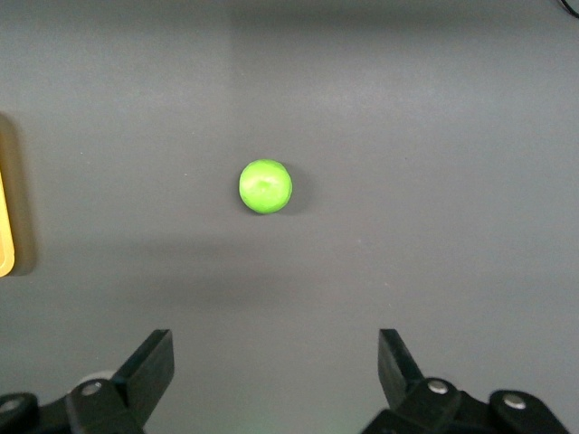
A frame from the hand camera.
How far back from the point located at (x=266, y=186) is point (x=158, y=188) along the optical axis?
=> 75 millimetres
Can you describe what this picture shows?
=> A gripper's two black jaws reach in from the bottom edge over a plain grey surface, where a small round object sits near the middle and part of another item shows at the left edge.
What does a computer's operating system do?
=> It manages the computer's hardware and lets other programs run on it.
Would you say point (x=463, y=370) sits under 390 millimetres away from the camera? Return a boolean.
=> False
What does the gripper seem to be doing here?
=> It may be getting ready to pick up the bright green ball-like object, though it isn't holding it yet.
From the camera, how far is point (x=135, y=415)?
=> 119 millimetres
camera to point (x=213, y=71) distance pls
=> 518 millimetres
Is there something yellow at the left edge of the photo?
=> Yes, part of a yellow object is visible there.
